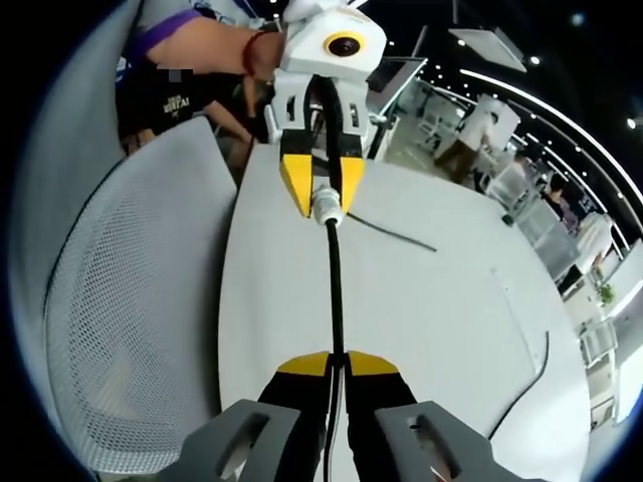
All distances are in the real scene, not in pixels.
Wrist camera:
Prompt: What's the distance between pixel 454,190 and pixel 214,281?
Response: About 0.834 m

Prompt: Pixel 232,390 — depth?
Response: About 0.167 m

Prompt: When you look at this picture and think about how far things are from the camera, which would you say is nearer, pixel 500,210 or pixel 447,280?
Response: Pixel 447,280

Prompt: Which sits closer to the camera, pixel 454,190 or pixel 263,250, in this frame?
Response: Pixel 263,250

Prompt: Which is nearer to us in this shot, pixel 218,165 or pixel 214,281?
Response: Pixel 214,281

